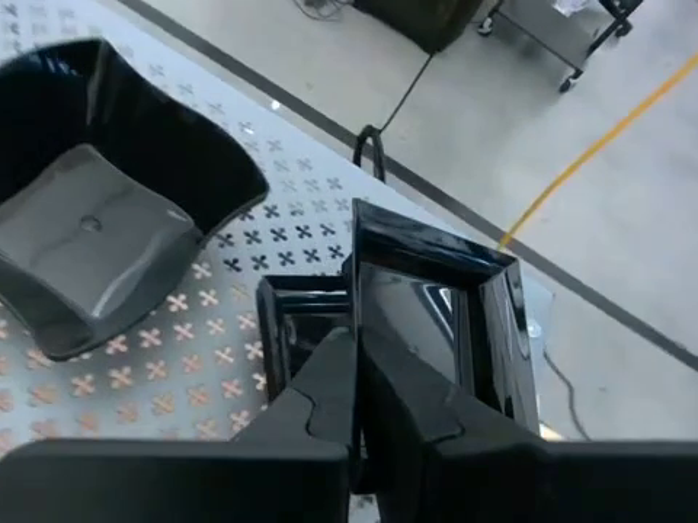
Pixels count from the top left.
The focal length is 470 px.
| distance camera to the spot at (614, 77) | 2642 mm |
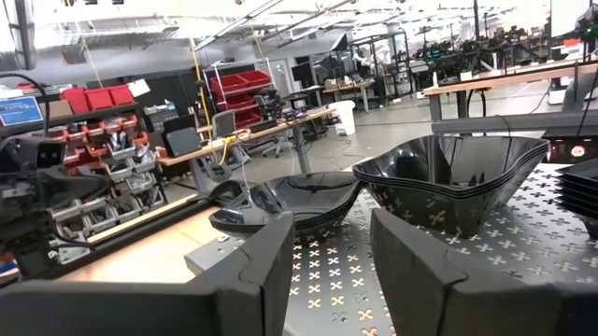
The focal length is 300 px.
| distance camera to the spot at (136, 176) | 2248 mm |
